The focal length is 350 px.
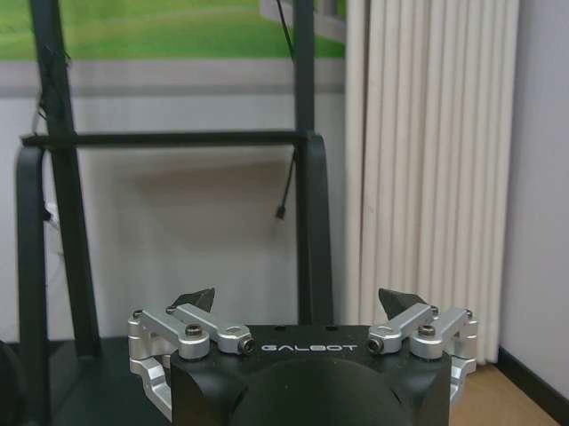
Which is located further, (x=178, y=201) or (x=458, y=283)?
(x=178, y=201)

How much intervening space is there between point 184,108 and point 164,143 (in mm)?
300

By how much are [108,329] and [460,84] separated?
1060 mm

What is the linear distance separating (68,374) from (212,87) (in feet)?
2.401

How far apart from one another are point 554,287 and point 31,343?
1011 mm

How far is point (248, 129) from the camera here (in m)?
0.877

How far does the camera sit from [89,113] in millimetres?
847

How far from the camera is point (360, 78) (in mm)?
740

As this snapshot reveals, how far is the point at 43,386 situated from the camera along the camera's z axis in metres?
0.610

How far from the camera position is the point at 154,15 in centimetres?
81.8

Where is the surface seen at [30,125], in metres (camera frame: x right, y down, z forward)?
(-0.610, -0.220, 0.844)

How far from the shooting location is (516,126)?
0.786m

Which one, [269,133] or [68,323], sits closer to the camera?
[269,133]

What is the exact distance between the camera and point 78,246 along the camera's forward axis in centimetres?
76.1

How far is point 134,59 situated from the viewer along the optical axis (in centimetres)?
83.3

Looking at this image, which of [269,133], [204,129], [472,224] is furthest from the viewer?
[204,129]

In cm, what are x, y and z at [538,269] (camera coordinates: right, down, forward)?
(56.1, 11.7, 75.1)

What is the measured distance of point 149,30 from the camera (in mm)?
823

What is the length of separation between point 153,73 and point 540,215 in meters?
0.936

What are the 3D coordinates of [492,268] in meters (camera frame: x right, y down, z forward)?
(0.501, 0.125, 0.814)

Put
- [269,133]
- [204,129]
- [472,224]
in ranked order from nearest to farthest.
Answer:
[269,133]
[472,224]
[204,129]

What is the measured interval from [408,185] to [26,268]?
770mm

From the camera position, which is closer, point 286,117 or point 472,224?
point 472,224
